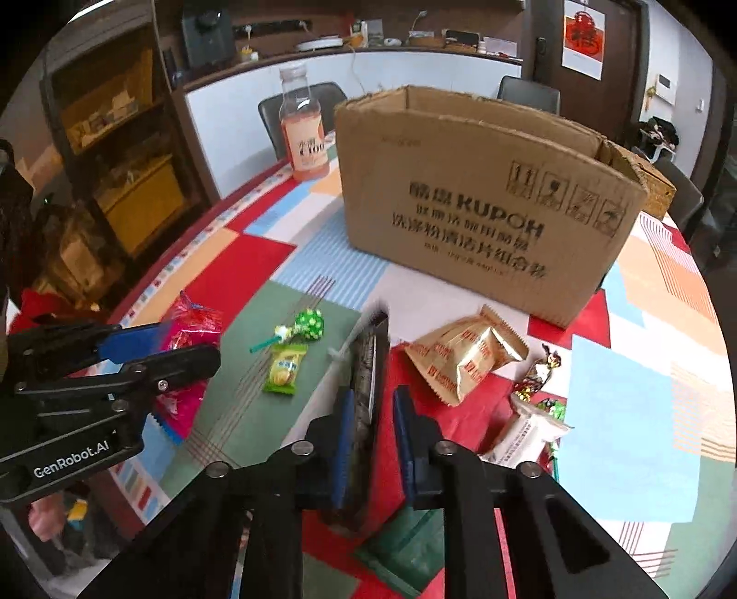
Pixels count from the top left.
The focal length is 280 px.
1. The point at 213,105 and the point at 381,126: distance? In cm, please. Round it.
Around 93cm.
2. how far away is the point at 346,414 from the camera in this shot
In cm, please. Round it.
Around 10cm.
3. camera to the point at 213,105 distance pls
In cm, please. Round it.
65cm, roughly.
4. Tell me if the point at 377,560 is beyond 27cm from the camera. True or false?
false
